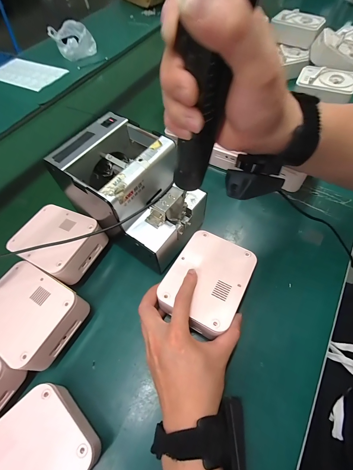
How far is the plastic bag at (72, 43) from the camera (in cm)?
82.7
